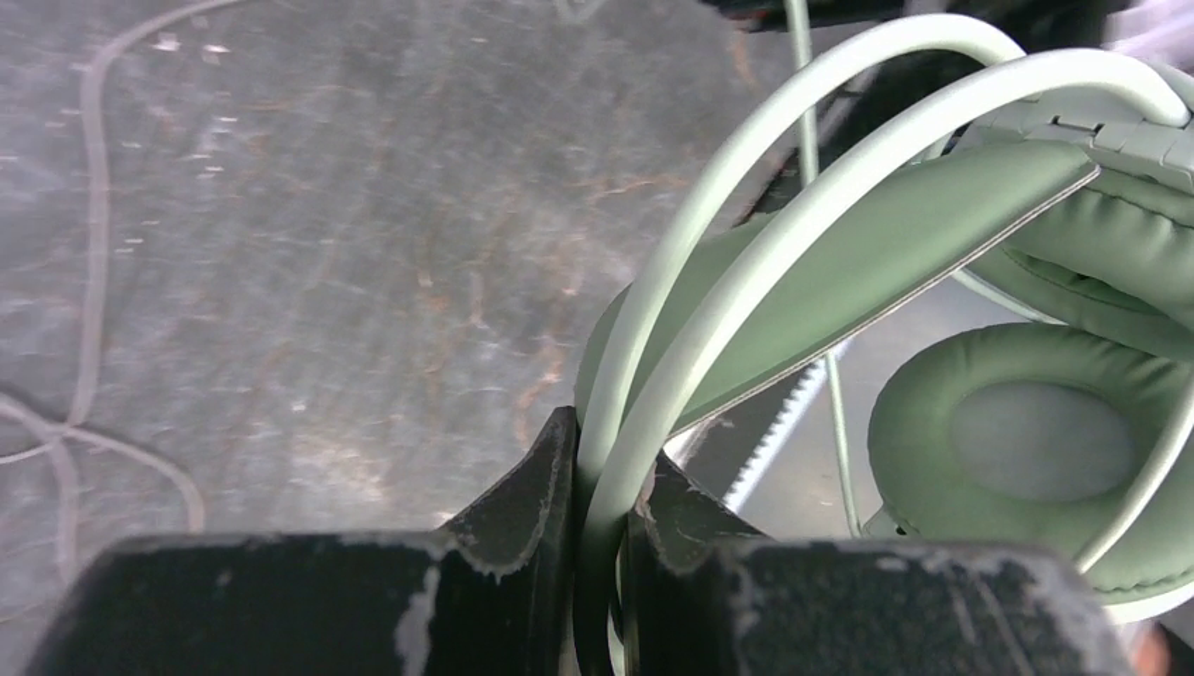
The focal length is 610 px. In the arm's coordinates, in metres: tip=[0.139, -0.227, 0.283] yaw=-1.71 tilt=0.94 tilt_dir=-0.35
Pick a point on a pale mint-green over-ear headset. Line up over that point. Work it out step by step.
Pale mint-green over-ear headset: pixel (765, 282)
Going straight down, the gripper lands at: (488, 379)
Error right in the picture ≈ 0.005 m
Error up in the picture ≈ 0.025 m
Picture right, in the arm's axes = (cos(yaw), sin(yaw)) = (cos(-1.71), sin(-1.71)) = (-0.139, -0.990)
Picture up, in the arm's axes = (-sin(yaw), cos(yaw)) = (0.990, -0.139)
Move = error right · picture right + error up · picture up = 0.005 · (-0.139, -0.990) + 0.025 · (0.990, -0.139) = (0.024, -0.008) m
Goal = tip + move = (0.139, -0.227) + (0.024, -0.008) = (0.163, -0.235) m
Distance to move = √(0.024² + (-0.008)²) = 0.025 m
Lined up before the move (within 0.02 m)? 0.025 ≥ 0.02, so no
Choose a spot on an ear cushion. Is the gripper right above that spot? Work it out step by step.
Ear cushion: pixel (942, 503)
Going straight down, the gripper lands at: (488, 379)
Error right in the picture ≈ 0.124 m
Error up in the picture ≈ -0.035 m
Picture right, in the arm's axes = (cos(yaw), sin(yaw)) = (cos(-1.71), sin(-1.71)) = (-0.139, -0.990)
Picture up, in the arm's axes = (-sin(yaw), cos(yaw)) = (0.990, -0.139)
Move = error right · picture right + error up · picture up = 0.124 · (-0.139, -0.990) + (-0.035) · (0.990, -0.139) = (-0.052, -0.118) m
Goal = tip + move = (0.139, -0.227) + (-0.052, -0.118) = (0.087, -0.345) m
Distance to move = √((-0.052)² + (-0.118)²) = 0.129 m
Lined up (within 0.02 m)? 0.129 ≥ 0.02, so no
